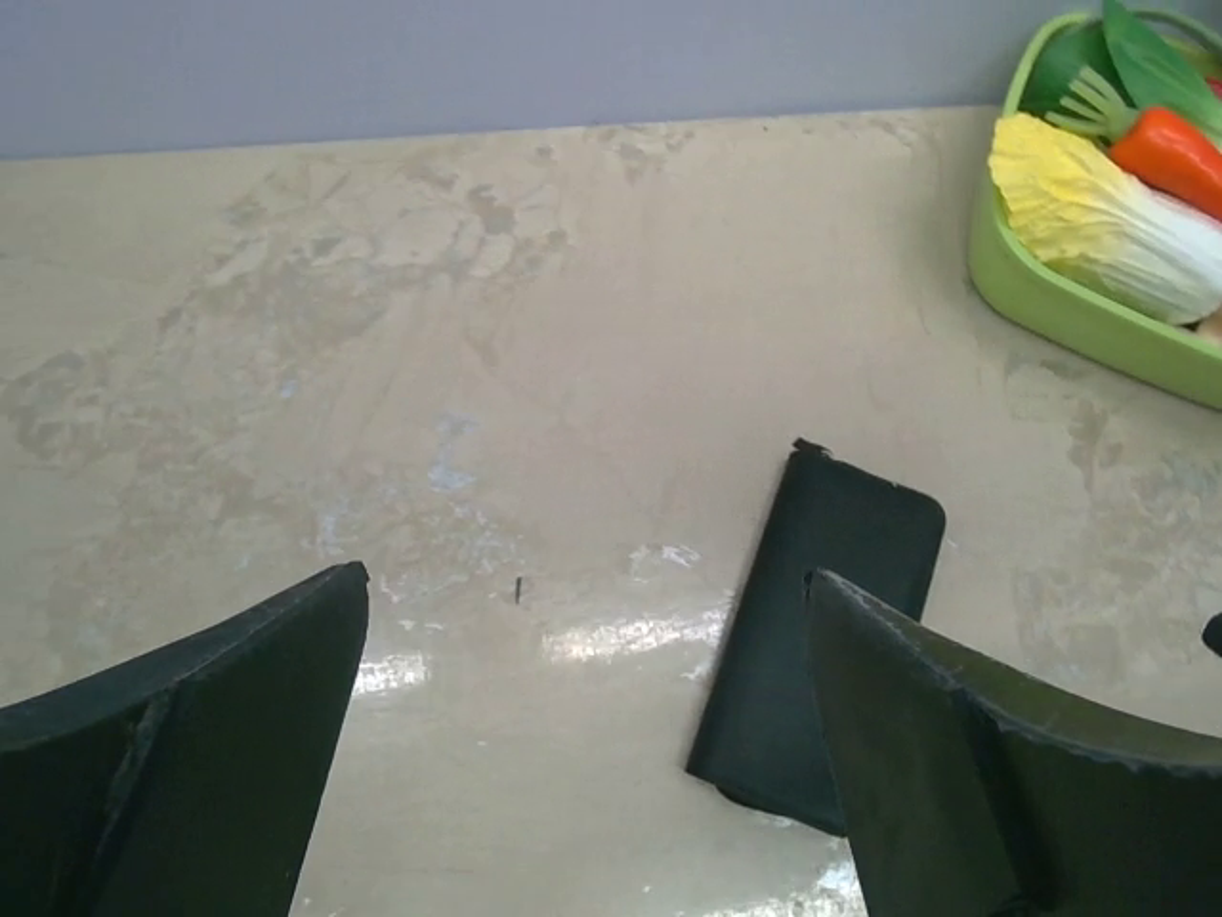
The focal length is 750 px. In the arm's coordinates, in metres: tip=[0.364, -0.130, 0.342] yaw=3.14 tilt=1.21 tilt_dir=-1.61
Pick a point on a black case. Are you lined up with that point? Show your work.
Black case: pixel (842, 520)
Going straight down, the gripper lands at: (556, 700)
Gap right in the image: about 0.182 m
Gap up in the image: about 0.111 m
Image right, in the arm's axes = (cos(yaw), sin(yaw)) = (cos(3.14), sin(3.14)) = (-1.000, 0.002)
Image up, in the arm's axes = (-sin(yaw), cos(yaw)) = (-0.002, -1.000)
Move = gap right * image right + gap up * image up = 0.182 * (-1.000, 0.002) + 0.111 * (-0.002, -1.000) = (-0.182, -0.111) m
Target = tip + move = (0.364, -0.130) + (-0.182, -0.111) = (0.182, -0.241) m
Distance to move = sqrt((-0.182)^2 + (-0.111)^2) = 0.213 m
Lined up (within 0.02 m)? 0.213 >= 0.02, so no
